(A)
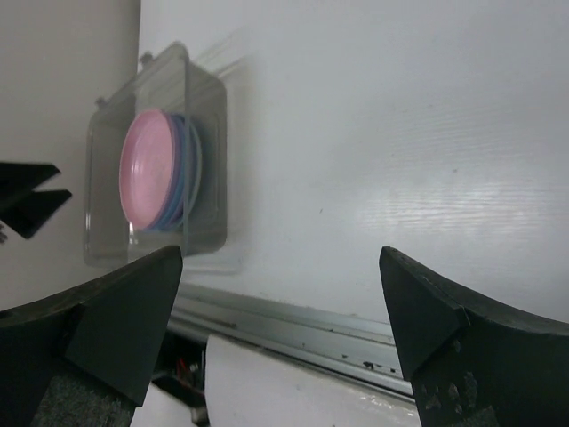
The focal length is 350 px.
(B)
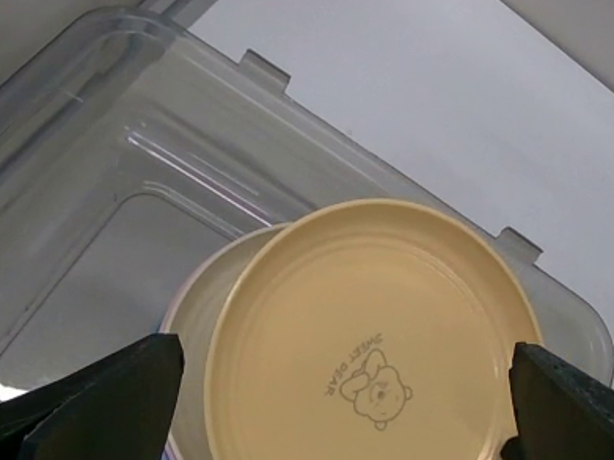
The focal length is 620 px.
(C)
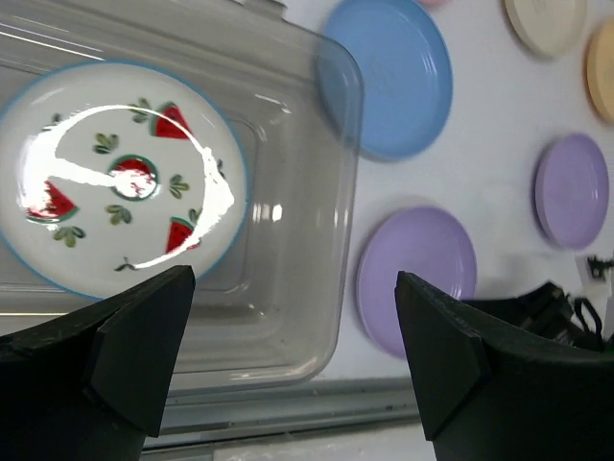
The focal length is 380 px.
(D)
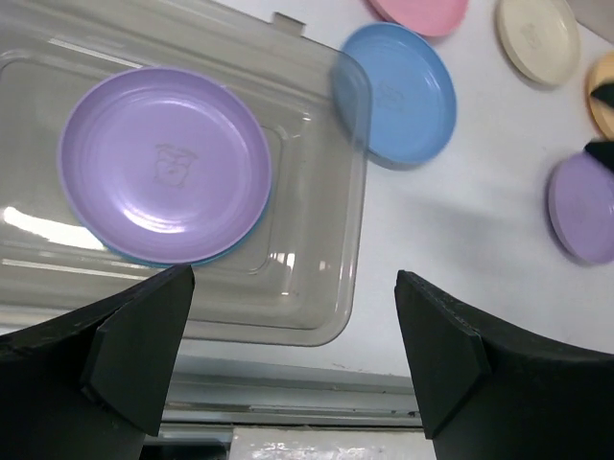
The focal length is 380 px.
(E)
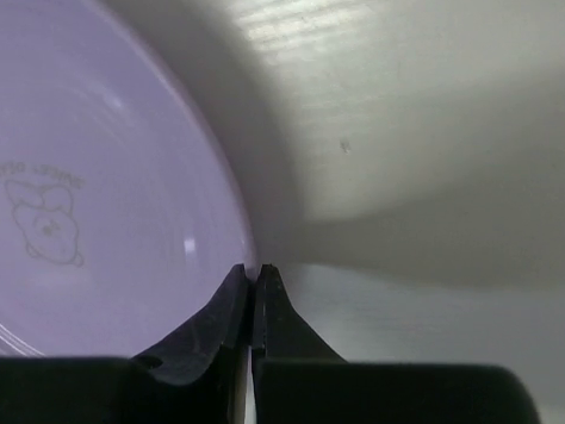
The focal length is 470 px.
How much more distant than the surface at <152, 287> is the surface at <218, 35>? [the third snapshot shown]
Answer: I'd say 23 centimeters.
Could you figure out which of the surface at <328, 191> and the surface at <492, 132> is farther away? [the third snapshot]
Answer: The surface at <492, 132> is more distant.
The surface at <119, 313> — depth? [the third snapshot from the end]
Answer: Somewhere near 9 centimeters.
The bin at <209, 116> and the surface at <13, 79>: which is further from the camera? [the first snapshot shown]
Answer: the surface at <13, 79>
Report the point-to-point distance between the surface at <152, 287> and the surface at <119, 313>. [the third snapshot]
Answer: Best guess: 2 centimeters.
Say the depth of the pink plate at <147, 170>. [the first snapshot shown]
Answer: 61 centimeters from the camera.
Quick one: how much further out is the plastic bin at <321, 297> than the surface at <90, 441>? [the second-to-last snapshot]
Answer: 32 centimeters behind.
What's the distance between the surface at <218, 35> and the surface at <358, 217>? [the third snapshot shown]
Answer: Close to 25 centimeters.
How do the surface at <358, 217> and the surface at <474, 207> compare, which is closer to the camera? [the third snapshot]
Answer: The surface at <358, 217>, it seems.
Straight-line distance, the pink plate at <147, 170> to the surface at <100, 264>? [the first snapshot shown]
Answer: Straight line: 24 centimeters.
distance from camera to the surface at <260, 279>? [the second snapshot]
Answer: Somewhere near 31 centimeters.
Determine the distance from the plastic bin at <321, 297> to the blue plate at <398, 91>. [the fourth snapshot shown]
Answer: Somewhere around 32 centimeters.
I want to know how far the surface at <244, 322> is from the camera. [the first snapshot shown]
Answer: I'd say 49 centimeters.
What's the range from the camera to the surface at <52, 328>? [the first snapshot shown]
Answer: Maybe 7 centimeters.
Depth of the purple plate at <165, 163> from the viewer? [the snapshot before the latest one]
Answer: The camera is 37 centimeters from the purple plate at <165, 163>.
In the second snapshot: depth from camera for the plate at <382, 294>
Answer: Approximately 34 centimeters.
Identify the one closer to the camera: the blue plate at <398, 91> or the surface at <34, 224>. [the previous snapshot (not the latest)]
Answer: The surface at <34, 224> sits closer.
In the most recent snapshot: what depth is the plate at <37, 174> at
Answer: Its depth is about 18 centimeters.
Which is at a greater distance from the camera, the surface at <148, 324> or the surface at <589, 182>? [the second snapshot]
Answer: Looks like the surface at <589, 182>.
